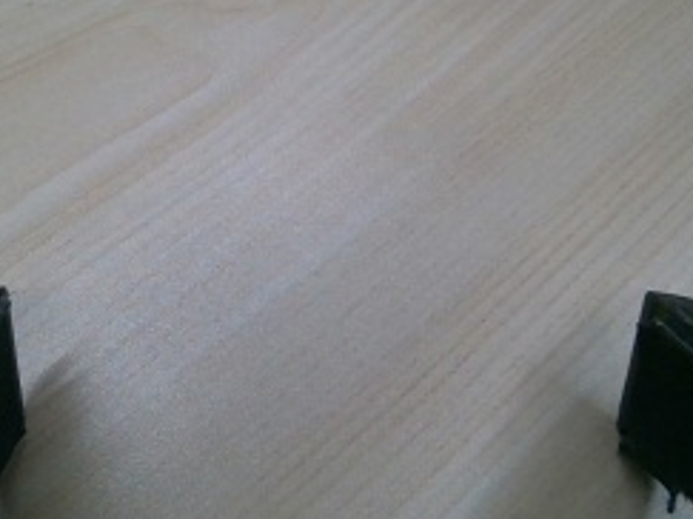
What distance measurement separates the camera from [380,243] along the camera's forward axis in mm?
129

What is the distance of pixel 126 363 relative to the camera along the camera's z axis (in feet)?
0.367

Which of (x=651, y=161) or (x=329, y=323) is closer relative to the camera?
(x=329, y=323)

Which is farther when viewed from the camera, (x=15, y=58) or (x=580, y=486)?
(x=15, y=58)

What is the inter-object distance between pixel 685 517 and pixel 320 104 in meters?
0.106

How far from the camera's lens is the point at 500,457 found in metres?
0.113

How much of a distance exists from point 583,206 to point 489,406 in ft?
0.160

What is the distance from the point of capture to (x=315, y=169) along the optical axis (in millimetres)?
135

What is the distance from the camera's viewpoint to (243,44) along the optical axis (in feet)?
0.487

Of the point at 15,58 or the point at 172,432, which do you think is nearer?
the point at 172,432

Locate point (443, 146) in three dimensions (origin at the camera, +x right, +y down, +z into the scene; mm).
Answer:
(21, -24, 140)

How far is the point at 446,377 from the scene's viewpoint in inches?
4.66

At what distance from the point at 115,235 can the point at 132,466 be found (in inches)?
1.83

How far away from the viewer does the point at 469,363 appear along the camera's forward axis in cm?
12.0

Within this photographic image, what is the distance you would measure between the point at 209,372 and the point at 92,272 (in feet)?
0.104

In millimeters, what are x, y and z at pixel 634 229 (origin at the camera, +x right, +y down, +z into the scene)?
(59, -6, 136)

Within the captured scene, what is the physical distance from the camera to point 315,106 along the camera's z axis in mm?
142

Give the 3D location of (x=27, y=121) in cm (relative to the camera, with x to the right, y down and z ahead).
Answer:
(-7.2, -3.1, 13.2)

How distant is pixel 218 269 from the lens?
12.2cm

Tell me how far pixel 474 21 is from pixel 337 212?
0.214ft

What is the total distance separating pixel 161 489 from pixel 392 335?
0.167 ft
